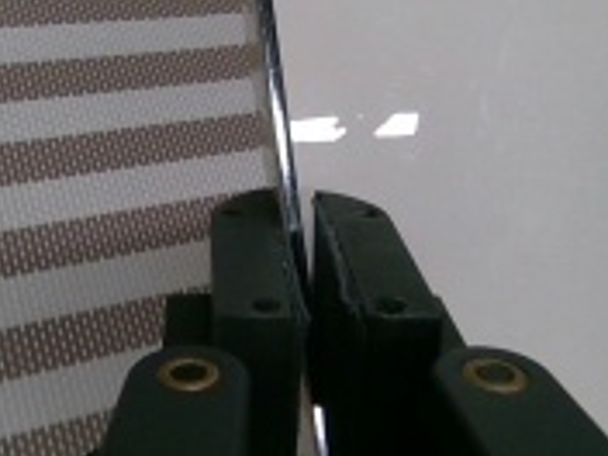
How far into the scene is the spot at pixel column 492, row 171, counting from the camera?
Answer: Its depth is about 15.0 cm.
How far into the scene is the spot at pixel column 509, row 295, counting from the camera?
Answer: Its depth is about 15.3 cm.
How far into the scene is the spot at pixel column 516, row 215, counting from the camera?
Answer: Its depth is about 15.4 cm.
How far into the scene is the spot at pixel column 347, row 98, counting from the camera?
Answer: Its depth is about 13.2 cm.
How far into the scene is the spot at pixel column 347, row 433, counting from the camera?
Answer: Its depth is about 8.4 cm.
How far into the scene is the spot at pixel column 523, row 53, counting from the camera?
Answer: Its depth is about 15.4 cm.
